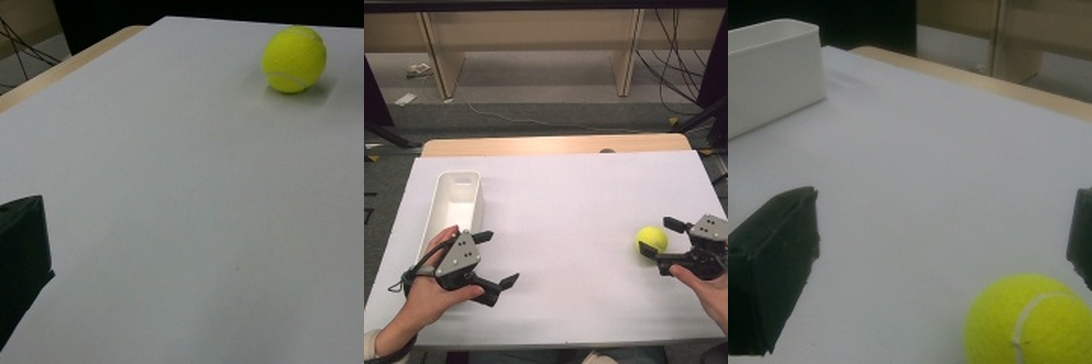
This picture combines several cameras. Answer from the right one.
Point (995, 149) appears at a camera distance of 36.7 centimetres.
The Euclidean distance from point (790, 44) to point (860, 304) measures 32.2 centimetres.
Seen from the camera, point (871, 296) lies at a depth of 23.1 centimetres.
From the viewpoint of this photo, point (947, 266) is 24.8 centimetres away.
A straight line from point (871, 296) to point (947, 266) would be 6.0 centimetres long.
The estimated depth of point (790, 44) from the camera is 39.8 centimetres.
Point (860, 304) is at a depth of 22.6 centimetres.
